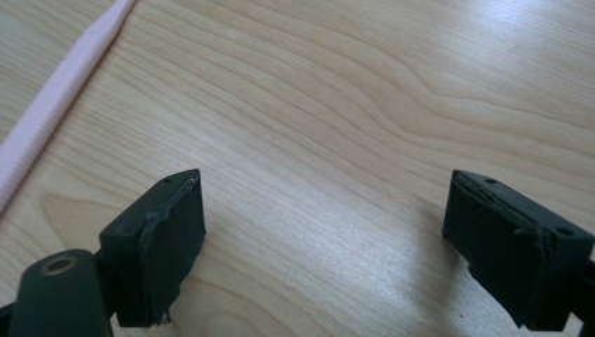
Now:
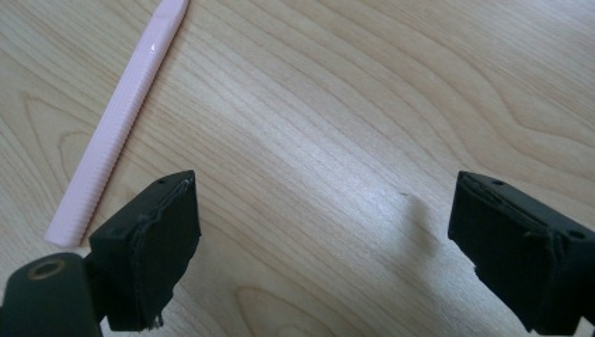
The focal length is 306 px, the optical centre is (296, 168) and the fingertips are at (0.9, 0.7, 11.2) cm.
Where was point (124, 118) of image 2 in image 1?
[45, 118]
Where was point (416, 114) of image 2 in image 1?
[339, 94]
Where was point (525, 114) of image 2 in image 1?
[438, 85]
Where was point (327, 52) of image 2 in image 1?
[253, 53]
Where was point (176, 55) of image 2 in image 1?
[106, 66]
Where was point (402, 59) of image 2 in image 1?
[321, 52]
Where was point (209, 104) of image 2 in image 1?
[139, 105]
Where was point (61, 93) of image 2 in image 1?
out of view
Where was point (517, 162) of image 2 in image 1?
[438, 124]
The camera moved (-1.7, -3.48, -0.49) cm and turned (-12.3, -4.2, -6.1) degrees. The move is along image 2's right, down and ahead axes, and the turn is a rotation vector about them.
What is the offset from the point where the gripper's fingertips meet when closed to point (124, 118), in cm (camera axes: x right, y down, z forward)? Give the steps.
Same point in image 1: (45, 118)
Lens distortion: small
With the camera's turn undone = (45, 118) rotated by (12.3, 4.2, 6.1) degrees = (75, 26)
Parallax in y = 26 − 118 = -92 px
Pixels from centre = 26 − 168 = -142 px
Depth = (focal length × move down − pixels from centre × move ahead) / parallax = (306 × (-3.48) − (-142) × (-0.49)) / (-92) = (-1064.88 − 69.58) / (-92) = -1134.46 / (-92) = 12.3 cm
Right of the camera = (x − centre x) × depth / focal length = (124 − 296) × 12.3 / 306 = -6.9 cm
Down from the camera = (y − centre y) × depth / focal length = (118 − 168) × 12.3 / 306 = -2.0 cm
Offset = (right, down, depth) − fingertips = (-6.9, -2.0, 12.3) − (0.9, 0.7, 11.2) = (-7.8, -2.7, 1.1) cm
Between the fingers? no
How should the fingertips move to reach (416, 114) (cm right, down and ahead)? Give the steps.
Same point in image 1: (339, 94)
Lens distortion: small
With the camera's turn undone = (339, 94) rotated by (12.3, 4.2, 6.1) degrees = (379, 25)
Parallax in y = 25 − 114 = -89 px
Pixels from centre = 25 − 168 = -143 px
Depth = (focal length × move down − pixels from centre × move ahead) / parallax = (306 × (-3.48) − (-143) × (-0.49)) / (-89) = (-1064.88 − 70.07) / (-89) = -1134.95 / (-89) = 12.8 cm
Right of the camera = (x − centre x) × depth / focal length = (416 − 296) × 12.8 / 306 = 5.0 cm
Down from the camera = (y − centre y) × depth / focal length = (114 − 168) × 12.8 / 306 = -2.3 cm
Offset = (right, down, depth) − fingertips = (5.0, -2.3, 12.8) − (0.9, 0.7, 11.2) = (4.1, -3.0, 1.6) cm
Between the fingers? no
